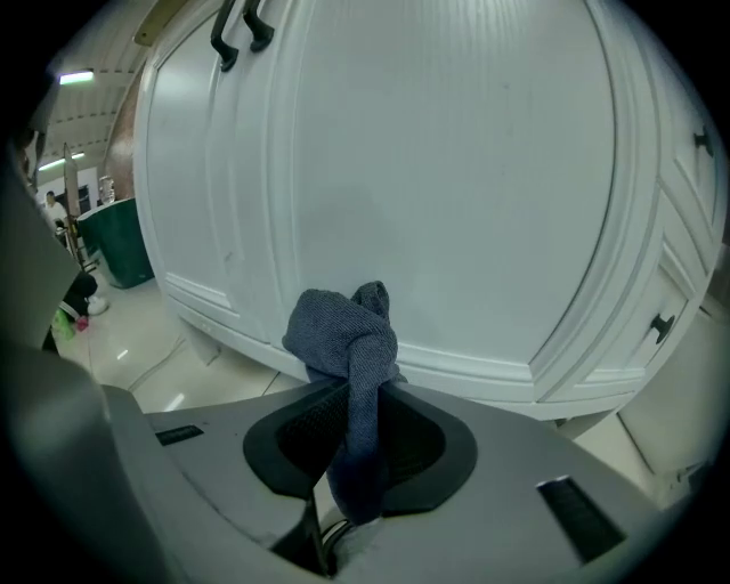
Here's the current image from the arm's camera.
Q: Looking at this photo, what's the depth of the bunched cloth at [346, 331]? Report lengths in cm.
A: It's about 10.1 centimeters away.
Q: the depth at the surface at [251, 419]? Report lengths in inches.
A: About 2.0 inches from the camera.
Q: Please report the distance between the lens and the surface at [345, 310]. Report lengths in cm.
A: 10.3 centimeters or so.
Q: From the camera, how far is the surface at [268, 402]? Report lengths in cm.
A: 6.5 centimeters from the camera.
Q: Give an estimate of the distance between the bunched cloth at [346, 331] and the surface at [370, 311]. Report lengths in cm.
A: roughly 1.9 centimeters
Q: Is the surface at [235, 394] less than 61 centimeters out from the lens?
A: yes
